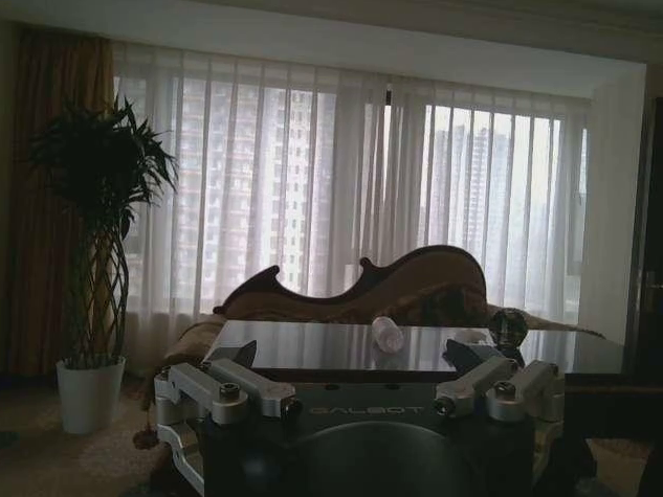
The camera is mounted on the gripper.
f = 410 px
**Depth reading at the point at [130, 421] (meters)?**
2.25 m

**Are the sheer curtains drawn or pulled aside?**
drawn across the windows

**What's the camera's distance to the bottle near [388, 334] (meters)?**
0.98 m

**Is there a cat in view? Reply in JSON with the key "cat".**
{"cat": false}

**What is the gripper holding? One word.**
nothing

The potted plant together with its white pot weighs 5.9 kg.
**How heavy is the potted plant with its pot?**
5.9 kg

